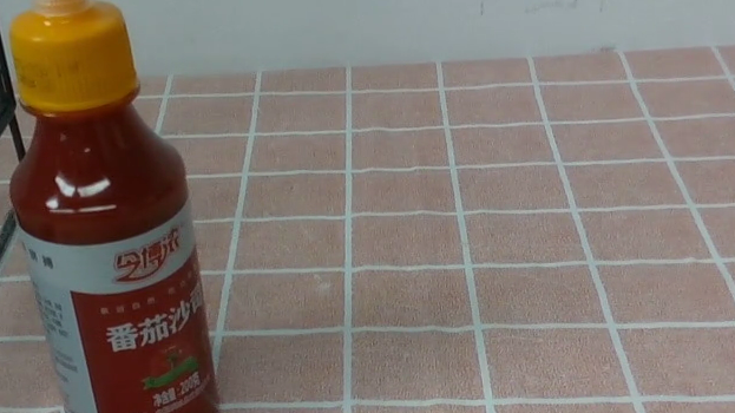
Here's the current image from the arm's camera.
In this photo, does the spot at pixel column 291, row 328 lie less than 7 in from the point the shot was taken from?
no
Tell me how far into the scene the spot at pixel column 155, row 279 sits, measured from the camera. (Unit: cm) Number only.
31.6
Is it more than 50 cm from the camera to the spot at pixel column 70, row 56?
no
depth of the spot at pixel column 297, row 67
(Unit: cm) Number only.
65.4
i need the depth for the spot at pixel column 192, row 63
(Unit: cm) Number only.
64.9
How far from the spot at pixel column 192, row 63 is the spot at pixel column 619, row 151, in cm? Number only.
26.0
